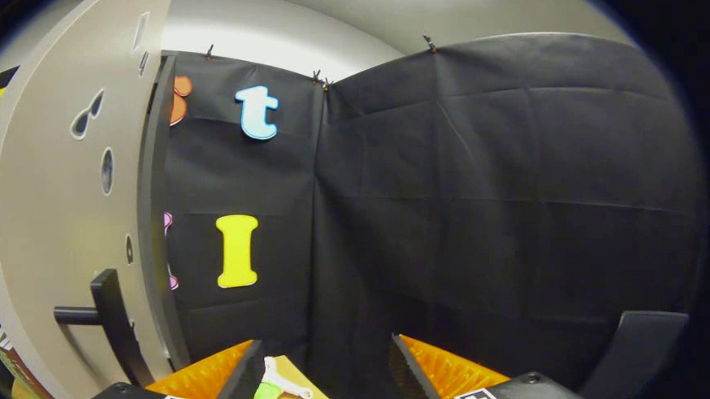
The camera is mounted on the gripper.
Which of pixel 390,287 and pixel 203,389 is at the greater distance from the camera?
Pixel 390,287 is further away.
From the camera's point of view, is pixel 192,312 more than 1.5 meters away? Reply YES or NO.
NO
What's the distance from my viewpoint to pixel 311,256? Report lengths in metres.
Approximately 1.246 meters.
